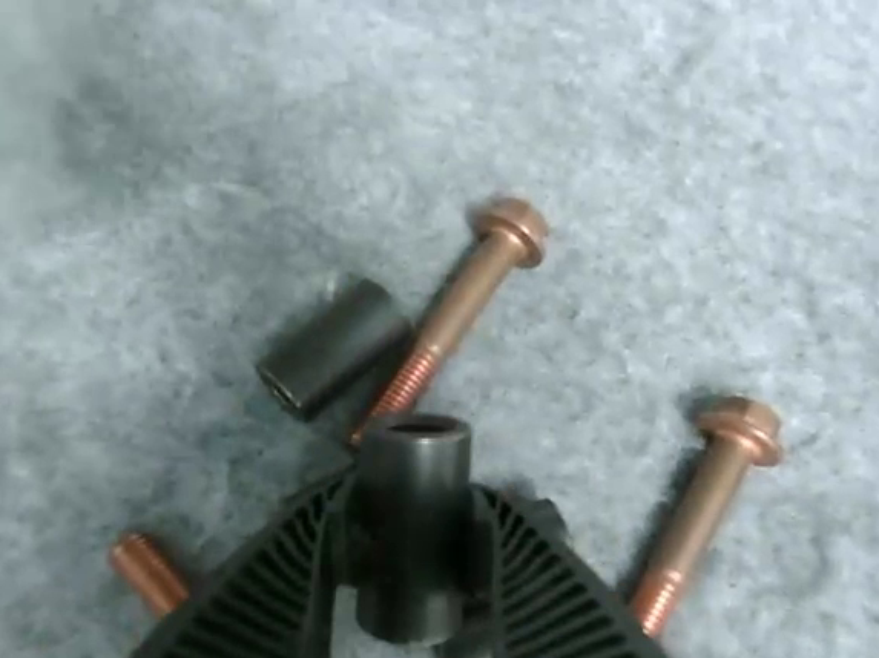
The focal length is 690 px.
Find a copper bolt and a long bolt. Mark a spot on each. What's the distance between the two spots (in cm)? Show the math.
Copper bolt: at (138, 563), depth ≈ 13.9 cm
Long bolt: at (743, 425), depth ≈ 15.6 cm
Difference across the image ≈ 13.0 cm
Depth difference = 15.6 − 13.9 = 1.7 cm
Straight-line distance = √(difference across the image² + depth difference²) = √(13.0² + 1.7²) = 13.1 cm
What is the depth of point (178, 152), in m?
0.180
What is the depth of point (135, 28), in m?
0.193
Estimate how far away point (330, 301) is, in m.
0.169
